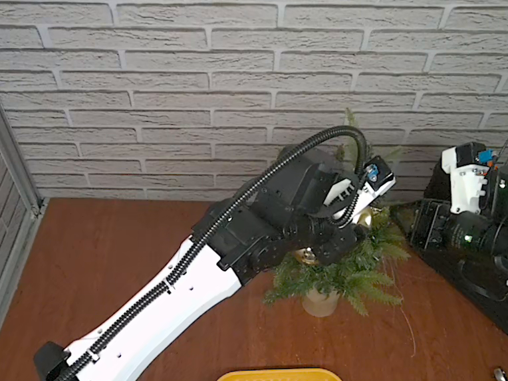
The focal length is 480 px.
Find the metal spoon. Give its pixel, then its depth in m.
(501, 375), 0.922 m
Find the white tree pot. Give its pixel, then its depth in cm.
(316, 306), 100.3 cm
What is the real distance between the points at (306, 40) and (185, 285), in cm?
67.6
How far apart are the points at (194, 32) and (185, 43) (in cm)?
3.1
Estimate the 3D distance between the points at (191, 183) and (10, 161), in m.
0.426
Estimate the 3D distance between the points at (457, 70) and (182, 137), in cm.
60.5
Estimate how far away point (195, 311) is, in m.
0.488
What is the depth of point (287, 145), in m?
1.147
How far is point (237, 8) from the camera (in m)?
0.897
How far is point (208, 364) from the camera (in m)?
0.955
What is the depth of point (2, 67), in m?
0.982
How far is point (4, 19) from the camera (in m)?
0.910
